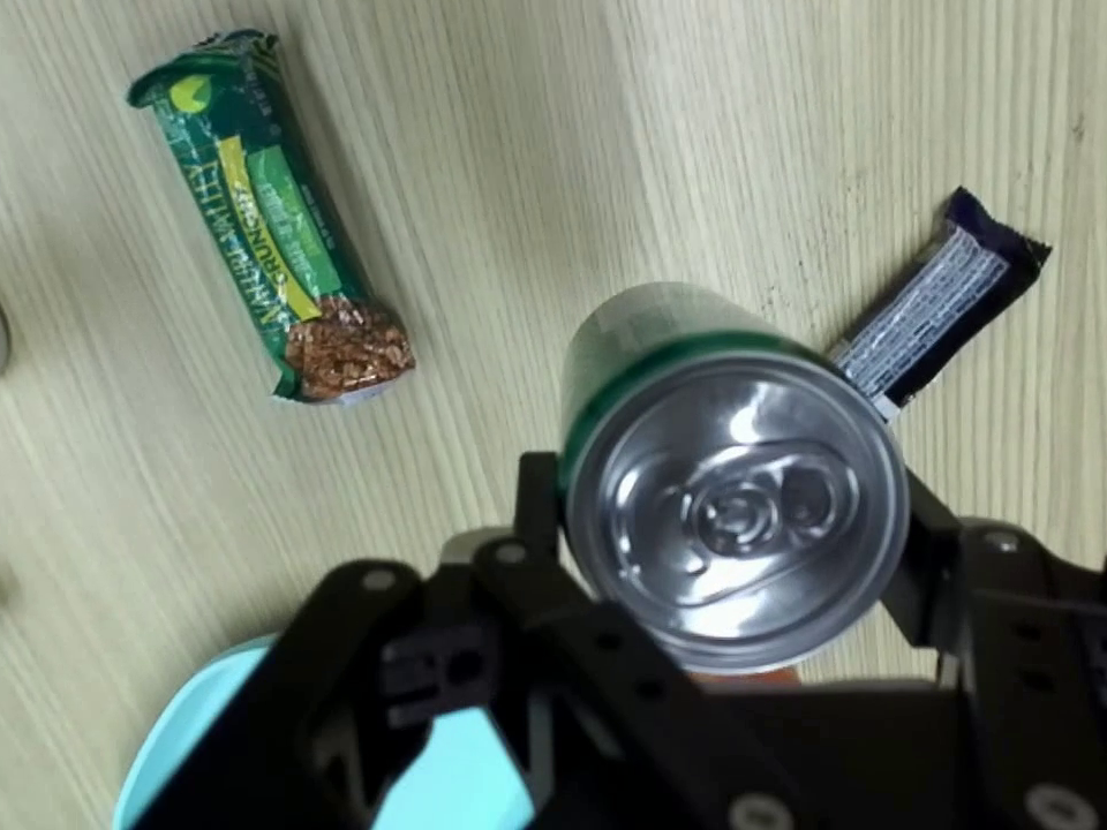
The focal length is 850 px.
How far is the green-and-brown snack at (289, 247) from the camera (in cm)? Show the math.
True span ~ 12.5 cm
Opposite edges: (191, 49), (361, 392)
Span in pixels = sqrt((361 - 191)**2 + (392 - 49)**2) = 383 px
Depth = focal length * true span / span in pixels = 850 * 12.5 / 383 = 27.7 cm
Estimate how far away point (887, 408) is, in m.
0.337
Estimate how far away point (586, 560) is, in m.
0.133
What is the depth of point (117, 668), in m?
0.389
